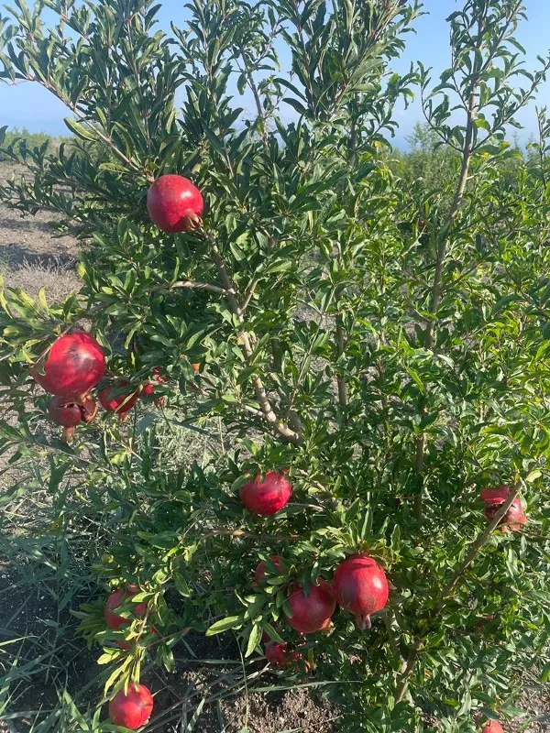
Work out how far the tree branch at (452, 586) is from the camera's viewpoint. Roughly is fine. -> ~1.25 m.
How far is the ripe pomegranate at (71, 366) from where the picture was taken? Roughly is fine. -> ~0.95 m.
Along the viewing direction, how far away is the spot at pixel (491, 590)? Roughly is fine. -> ~1.26 m.
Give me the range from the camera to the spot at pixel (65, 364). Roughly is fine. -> ~0.95 m.
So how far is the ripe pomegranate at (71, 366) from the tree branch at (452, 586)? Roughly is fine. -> ~0.71 m.
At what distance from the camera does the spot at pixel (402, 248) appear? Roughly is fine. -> ~1.45 m.
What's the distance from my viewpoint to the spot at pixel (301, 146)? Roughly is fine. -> ~1.05 m.
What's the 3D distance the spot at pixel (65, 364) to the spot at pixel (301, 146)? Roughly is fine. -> ~0.42 m.
